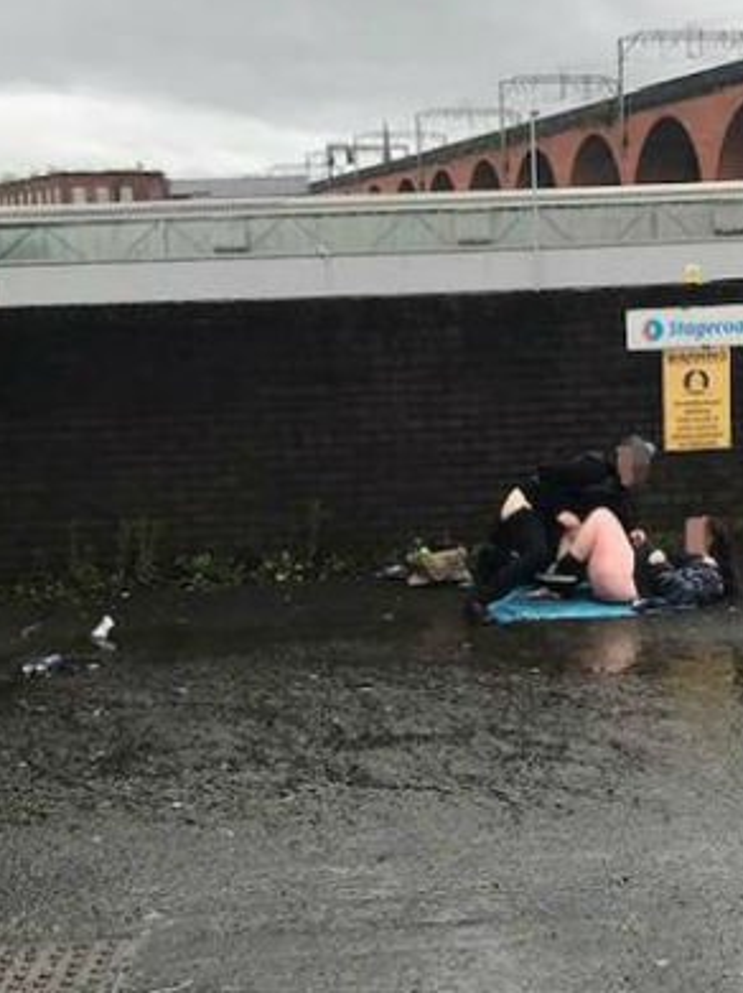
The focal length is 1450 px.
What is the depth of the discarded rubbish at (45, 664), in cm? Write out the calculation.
Edge pixels: (23, 675), (67, 656)
Physical size ≈ 23.5 cm
Size in pixels = √((67 − 23)² + (675 − 656)²) = 48 px
Depth = focal length × physical size ÷ size in pixels = 1450 × 23.5 ÷ 48 = 709.9 cm
